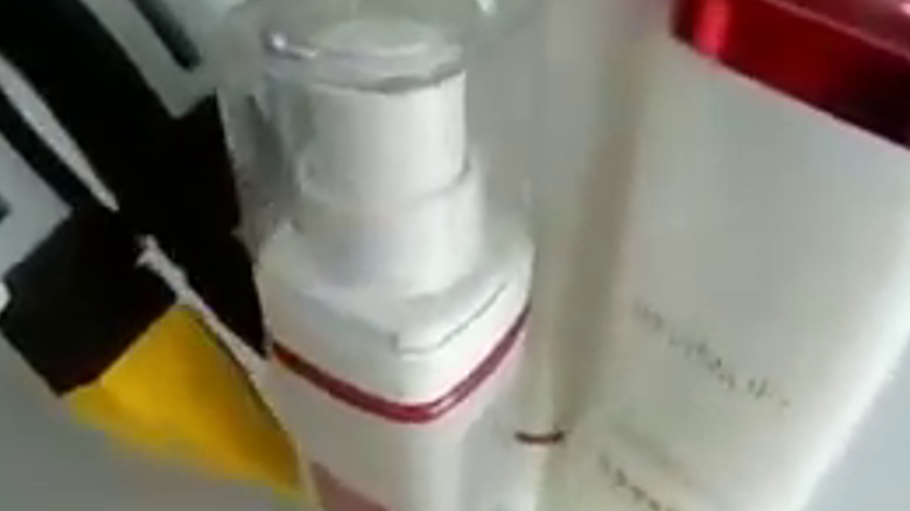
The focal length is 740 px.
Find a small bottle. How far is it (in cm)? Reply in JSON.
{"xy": [390, 267], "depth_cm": 8.0}
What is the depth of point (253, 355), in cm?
13.4
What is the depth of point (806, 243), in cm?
6.7
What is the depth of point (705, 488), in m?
0.098
